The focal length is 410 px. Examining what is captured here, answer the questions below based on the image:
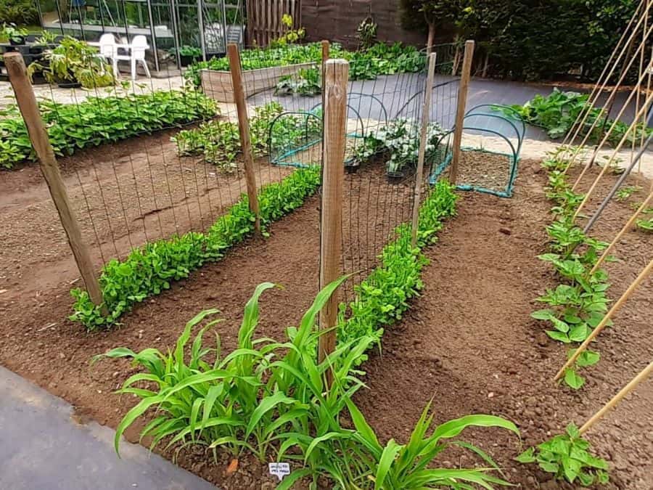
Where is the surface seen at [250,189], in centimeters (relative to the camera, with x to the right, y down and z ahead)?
(-54, -40, 288)

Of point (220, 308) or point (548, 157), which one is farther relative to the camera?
point (548, 157)

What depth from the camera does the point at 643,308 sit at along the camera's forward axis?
2.29 metres

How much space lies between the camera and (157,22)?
907cm

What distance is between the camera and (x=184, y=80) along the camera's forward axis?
28.1ft

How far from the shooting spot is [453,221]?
3.29 metres

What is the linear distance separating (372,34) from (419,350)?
34.8ft

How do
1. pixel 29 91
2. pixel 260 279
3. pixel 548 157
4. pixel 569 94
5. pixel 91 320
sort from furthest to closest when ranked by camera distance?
pixel 569 94
pixel 548 157
pixel 260 279
pixel 91 320
pixel 29 91

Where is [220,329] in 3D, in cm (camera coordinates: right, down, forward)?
(-56, 45, 215)

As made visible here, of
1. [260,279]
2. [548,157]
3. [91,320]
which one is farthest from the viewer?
[548,157]

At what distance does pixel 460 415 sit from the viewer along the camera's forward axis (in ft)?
5.55

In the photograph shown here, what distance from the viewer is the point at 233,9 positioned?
1034cm

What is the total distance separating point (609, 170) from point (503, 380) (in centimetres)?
338

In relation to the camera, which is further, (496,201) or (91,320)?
(496,201)

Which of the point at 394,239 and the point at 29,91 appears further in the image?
the point at 394,239

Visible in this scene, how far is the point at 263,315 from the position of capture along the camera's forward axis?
2270mm

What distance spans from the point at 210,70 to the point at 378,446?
283 inches

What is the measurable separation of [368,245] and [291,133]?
8.33 ft

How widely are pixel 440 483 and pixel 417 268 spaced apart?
138cm

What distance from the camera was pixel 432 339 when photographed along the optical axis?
2100 millimetres

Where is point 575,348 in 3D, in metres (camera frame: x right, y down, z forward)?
(1.23, 0.51, 2.00)

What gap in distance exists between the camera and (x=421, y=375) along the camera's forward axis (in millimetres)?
1885

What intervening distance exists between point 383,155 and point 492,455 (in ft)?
11.1
